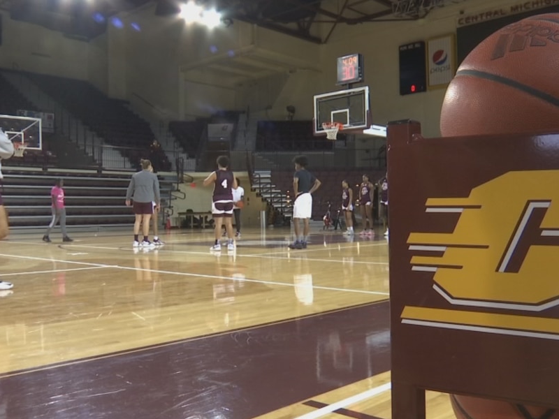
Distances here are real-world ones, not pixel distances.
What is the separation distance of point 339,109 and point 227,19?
8495 mm

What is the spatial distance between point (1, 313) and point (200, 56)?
19533mm

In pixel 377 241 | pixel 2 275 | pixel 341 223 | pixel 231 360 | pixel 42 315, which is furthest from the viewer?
pixel 341 223

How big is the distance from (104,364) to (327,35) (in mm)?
21547

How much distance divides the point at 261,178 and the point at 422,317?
62.9ft

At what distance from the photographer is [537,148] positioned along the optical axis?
78 centimetres

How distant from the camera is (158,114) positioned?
23199 mm

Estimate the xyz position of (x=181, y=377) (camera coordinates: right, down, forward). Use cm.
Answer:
(-35, 60, 192)

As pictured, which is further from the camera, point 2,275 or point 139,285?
point 2,275

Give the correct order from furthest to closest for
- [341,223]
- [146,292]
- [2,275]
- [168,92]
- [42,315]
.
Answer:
[168,92] → [341,223] → [2,275] → [146,292] → [42,315]

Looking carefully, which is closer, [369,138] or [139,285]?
[139,285]

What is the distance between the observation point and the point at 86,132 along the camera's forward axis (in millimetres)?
19885

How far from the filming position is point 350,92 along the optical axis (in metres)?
13.1

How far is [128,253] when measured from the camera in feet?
26.0

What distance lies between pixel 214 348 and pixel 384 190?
980 centimetres

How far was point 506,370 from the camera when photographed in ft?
2.62

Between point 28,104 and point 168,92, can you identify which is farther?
point 168,92

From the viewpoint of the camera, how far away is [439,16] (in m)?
18.8

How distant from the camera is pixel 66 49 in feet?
74.1

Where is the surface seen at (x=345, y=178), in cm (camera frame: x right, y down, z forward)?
(247, -116, 1956)

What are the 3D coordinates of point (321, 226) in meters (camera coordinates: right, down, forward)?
(1.47, 0.59, 18.24)

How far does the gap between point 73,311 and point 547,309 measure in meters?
3.12

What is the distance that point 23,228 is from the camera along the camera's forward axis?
48.6ft
